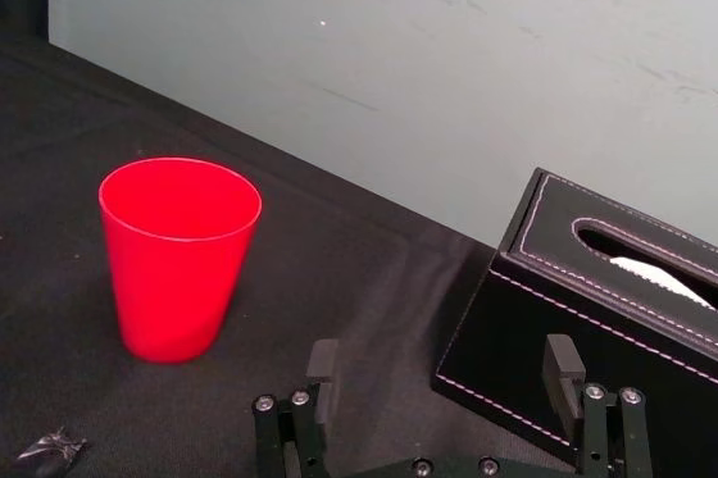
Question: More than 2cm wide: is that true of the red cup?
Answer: yes

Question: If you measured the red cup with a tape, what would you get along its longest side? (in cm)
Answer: 9.3cm

